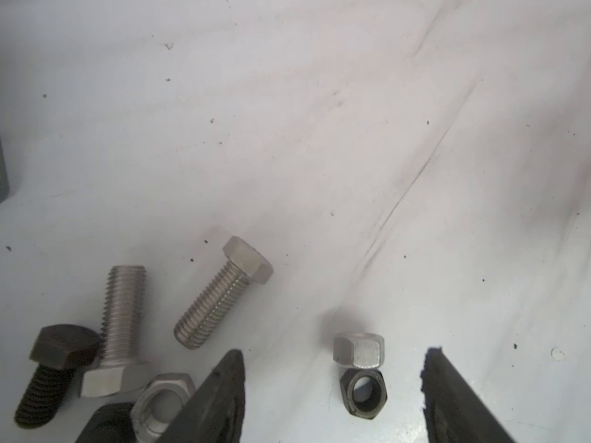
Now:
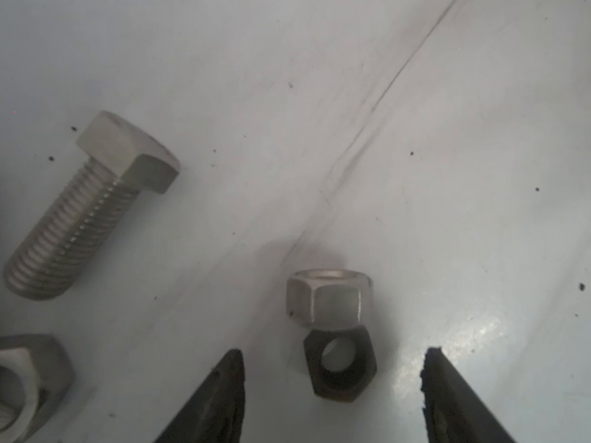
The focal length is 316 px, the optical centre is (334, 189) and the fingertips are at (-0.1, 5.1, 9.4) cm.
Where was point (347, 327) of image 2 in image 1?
[371, 367]
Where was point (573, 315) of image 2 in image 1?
[510, 366]
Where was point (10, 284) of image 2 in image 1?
[179, 338]
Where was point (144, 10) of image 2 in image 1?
[248, 169]
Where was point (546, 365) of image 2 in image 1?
[494, 400]
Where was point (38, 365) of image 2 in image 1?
[190, 390]
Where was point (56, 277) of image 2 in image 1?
[202, 335]
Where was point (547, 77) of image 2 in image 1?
[486, 208]
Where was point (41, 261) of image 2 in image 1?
[196, 324]
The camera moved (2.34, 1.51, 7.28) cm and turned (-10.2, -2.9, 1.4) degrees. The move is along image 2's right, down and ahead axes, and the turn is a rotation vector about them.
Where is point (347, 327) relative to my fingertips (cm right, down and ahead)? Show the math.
Match in image 1: (371, 367)
Lens distortion: small
Without the rotation = (371, 367) rotated by (10.2, 2.9, -1.4) degrees = (387, 299)
Parallax in x = 387 − 347 = 40 px
Pixels from centre = 387 − 334 = 53 px
Depth = (focal length × move right − pixels from centre × move ahead) / parallax = (316 × 2.34 − 53 × 7.28) / 40 = (739.44 − 385.84) / 40 = 353.6 / 40 = 8.8 cm
Right of the camera ≈ 0.4 cm
Down from the camera ≈ 3.6 cm
Offset = (right, down, depth) − fingertips = (0.4, 3.6, 8.8) − (-0.1, 5.1, 9.4) = (0.5, -1.5, -0.6) cm
Between the fingers? maybe
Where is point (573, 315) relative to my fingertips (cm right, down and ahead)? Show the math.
Match in image 1: (510, 366)
Lens distortion: small
Without the rotation = (510, 366) rotated by (10.2, 2.9, -1.4) degrees = (520, 298)
Parallax in x = 520 − 573 = -53 px
Pixels from centre = 520 − 334 = 186 px
Depth = (focal length × move right − pixels from centre × move ahead) / parallax = (316 × 2.34 − 186 × 7.28) / (-53) = (739.44 − 1354.08) / (-53) = -614.64 / (-53) = 11.6 cm
Right of the camera ≈ 8.8 cm
Down from the camera ≈ 4.3 cm
Offset = (right, down, depth) − fingertips = (8.8, 4.3, 11.6) − (-0.1, 5.1, 9.4) = (8.9, -0.8, 2.2) cm
Between the fingers? no
